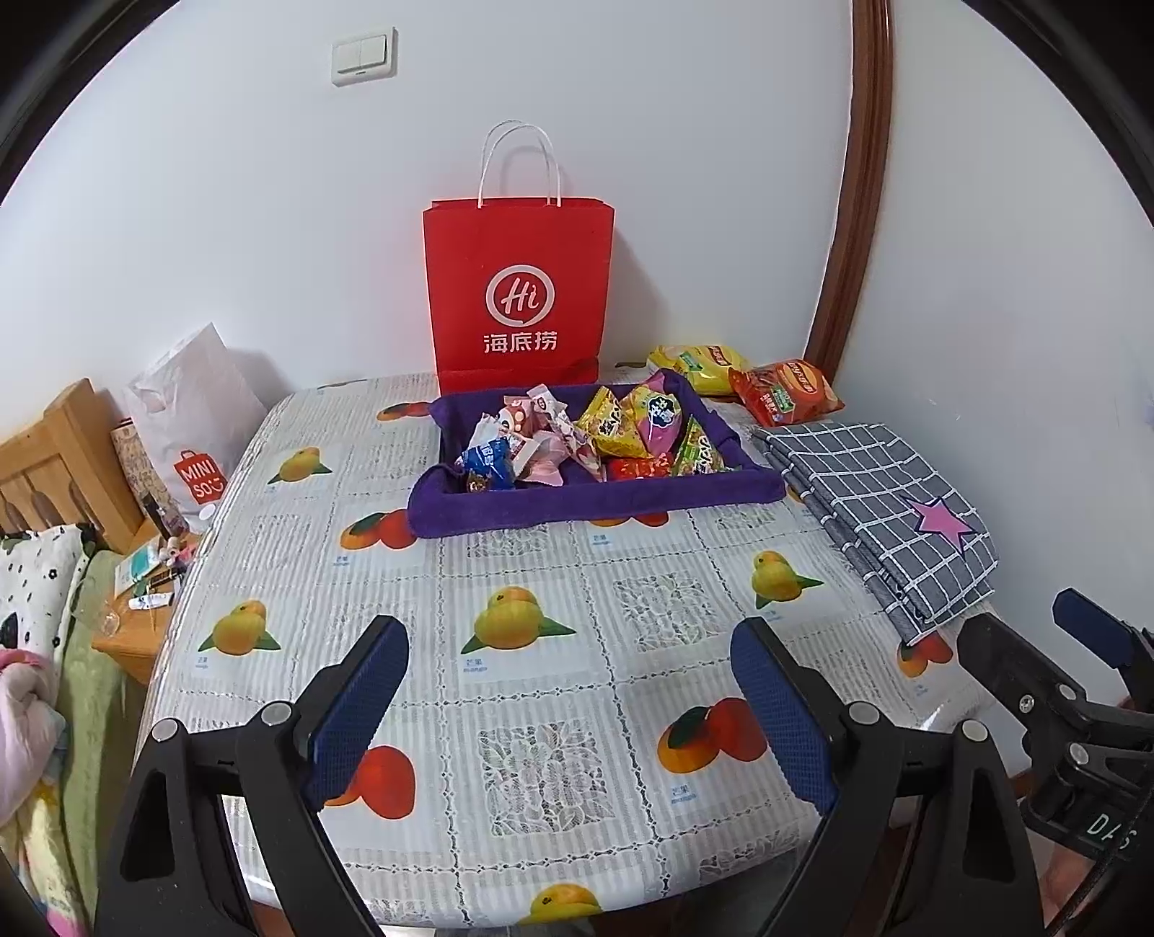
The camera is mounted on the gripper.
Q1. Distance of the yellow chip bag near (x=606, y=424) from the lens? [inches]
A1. 18.3 inches

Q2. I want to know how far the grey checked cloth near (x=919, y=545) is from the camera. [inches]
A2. 14.5 inches

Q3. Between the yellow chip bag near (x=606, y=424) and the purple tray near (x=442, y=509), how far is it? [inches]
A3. 7.6 inches

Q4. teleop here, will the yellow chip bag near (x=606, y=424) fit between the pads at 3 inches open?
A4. yes

